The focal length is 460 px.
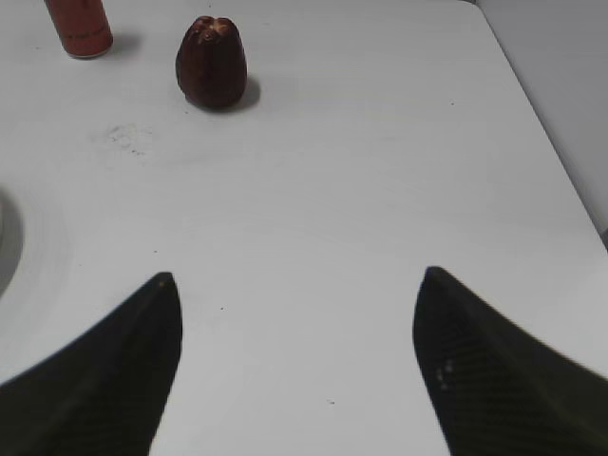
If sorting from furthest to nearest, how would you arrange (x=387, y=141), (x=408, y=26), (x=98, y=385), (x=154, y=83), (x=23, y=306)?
(x=408, y=26) → (x=154, y=83) → (x=387, y=141) → (x=23, y=306) → (x=98, y=385)

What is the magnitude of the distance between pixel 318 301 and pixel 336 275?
0.087 feet

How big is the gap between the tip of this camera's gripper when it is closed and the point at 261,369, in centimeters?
21.4

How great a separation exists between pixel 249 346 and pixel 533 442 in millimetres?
276

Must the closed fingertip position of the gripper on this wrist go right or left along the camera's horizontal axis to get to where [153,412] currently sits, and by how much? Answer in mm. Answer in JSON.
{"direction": "left", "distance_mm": 31}

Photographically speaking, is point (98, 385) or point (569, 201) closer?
point (98, 385)

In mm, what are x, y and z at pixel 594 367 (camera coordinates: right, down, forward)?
(194, 106, 317)

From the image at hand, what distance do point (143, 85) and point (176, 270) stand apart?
0.227 metres

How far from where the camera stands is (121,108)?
466mm

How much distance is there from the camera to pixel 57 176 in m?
0.413

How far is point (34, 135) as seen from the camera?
442mm

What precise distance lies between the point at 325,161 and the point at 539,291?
0.203 metres

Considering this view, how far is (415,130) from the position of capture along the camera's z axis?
1.486ft

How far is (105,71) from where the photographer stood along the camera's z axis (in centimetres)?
50.0

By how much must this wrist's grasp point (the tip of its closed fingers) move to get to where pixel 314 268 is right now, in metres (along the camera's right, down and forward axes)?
(0.008, 0.019, 0.241)

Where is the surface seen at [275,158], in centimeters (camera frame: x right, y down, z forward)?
(-2.9, -4.9, 43.0)

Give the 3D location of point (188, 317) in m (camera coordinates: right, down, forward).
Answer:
(-0.085, 0.077, 0.338)

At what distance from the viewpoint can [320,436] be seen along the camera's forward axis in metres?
0.292

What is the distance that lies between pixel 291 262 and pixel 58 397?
29.8 centimetres

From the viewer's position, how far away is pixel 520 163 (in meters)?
0.428

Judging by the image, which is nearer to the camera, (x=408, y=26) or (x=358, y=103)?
(x=358, y=103)

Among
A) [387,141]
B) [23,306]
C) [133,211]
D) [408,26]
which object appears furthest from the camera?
[408,26]

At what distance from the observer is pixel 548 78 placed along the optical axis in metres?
0.463

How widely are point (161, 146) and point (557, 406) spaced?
41.7 cm

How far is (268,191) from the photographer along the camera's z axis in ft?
1.331

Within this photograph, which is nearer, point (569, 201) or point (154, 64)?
point (569, 201)

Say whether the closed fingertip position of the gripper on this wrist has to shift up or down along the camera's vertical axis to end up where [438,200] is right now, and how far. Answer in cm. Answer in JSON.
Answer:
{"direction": "up", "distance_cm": 3.4}
